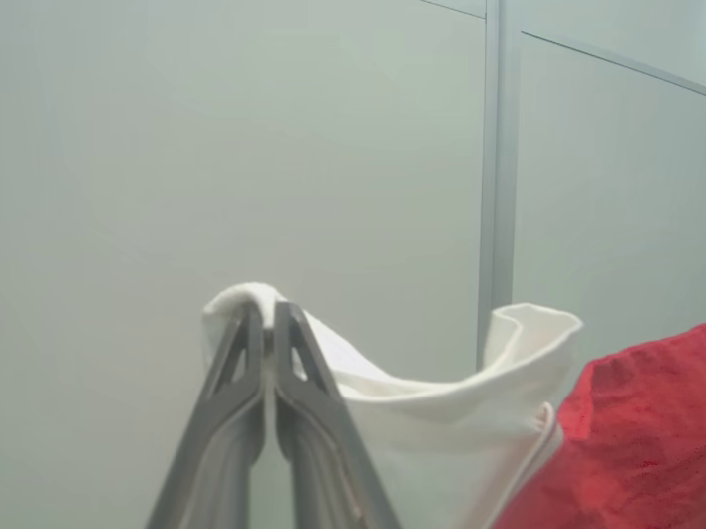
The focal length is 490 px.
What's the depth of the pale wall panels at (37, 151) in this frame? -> Around 405 millimetres
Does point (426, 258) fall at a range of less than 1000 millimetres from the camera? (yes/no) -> Yes
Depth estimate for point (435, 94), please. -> Around 603 millimetres
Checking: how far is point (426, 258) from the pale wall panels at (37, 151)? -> Around 431 millimetres
